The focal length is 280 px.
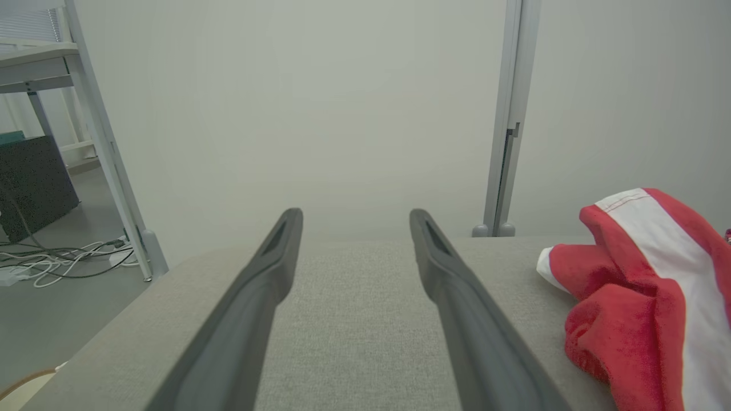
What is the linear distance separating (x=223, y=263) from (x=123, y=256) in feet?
3.506

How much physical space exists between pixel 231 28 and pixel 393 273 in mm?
623

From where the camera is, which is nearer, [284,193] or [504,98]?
[504,98]

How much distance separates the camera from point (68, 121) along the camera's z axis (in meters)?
2.475

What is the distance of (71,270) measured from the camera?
108.0 cm

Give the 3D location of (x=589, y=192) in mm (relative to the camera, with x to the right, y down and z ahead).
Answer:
(572, -17, 692)

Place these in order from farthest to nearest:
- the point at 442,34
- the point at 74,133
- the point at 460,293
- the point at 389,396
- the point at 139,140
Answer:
the point at 74,133 → the point at 139,140 → the point at 442,34 → the point at 389,396 → the point at 460,293

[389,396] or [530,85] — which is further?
[530,85]

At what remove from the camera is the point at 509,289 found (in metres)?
0.322

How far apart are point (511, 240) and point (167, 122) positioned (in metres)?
0.813

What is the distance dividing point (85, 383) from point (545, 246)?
0.575 m

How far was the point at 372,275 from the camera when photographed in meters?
0.370

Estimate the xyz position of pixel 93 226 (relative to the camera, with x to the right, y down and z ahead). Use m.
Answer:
(-1.421, 0.141, 1.403)

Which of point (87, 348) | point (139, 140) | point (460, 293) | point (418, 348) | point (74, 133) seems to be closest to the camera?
point (460, 293)

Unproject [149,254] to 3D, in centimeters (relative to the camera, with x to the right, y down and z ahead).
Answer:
(-67.7, 17.3, 85.6)

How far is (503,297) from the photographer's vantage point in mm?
312

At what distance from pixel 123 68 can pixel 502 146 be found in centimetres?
93.0

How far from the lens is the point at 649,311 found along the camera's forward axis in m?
0.188

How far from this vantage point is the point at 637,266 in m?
0.218

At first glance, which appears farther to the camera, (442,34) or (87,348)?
(442,34)

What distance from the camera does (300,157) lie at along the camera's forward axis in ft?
2.300

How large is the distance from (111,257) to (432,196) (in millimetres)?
1332

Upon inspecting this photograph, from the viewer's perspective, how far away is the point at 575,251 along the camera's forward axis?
0.280 metres
